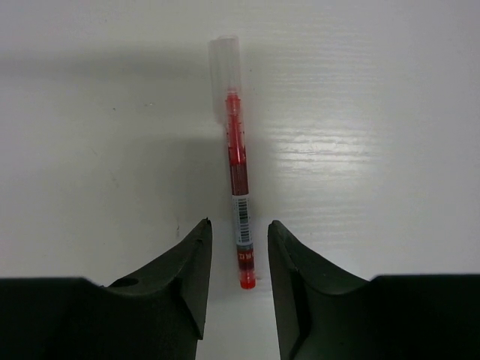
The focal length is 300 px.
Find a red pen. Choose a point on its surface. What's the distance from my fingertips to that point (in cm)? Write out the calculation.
Where the fingertips would meet: at (239, 226), depth ≈ 14.9 cm
Red pen: at (223, 48), depth ≈ 15.8 cm
Forward = object depth − fingertip depth = 15.8 − 14.9 = 0.9 cm
Right of the fingertips ≈ -0.9 cm
Down from the fingertips ≈ -9.4 cm
Straight-line distance = √(forward² + right² + down²) = √(0.9² + (-0.9)² + (-9.4)²) = 9.5 cm
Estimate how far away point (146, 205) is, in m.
0.172
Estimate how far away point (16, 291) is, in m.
0.033
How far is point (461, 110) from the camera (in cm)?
16.7
